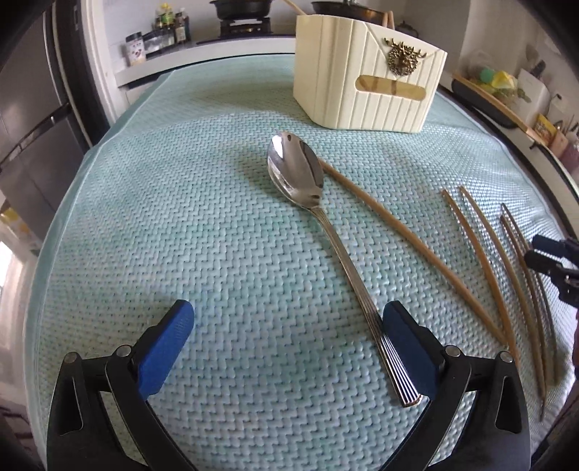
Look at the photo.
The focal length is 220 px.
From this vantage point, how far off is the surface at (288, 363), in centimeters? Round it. 10 cm
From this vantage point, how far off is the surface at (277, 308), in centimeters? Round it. 11 cm
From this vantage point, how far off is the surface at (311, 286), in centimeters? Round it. 12 cm
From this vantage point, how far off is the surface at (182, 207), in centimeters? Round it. 15 cm
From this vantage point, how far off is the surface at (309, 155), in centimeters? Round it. 16 cm
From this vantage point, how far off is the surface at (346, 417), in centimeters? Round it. 8 cm
